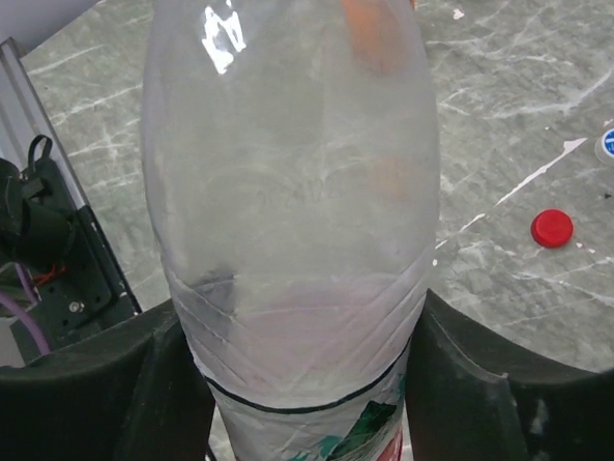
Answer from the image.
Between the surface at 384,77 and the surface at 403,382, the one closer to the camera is the surface at 384,77.
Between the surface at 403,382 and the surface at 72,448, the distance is 0.076 m.
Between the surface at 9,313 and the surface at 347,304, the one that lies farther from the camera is the surface at 9,313.
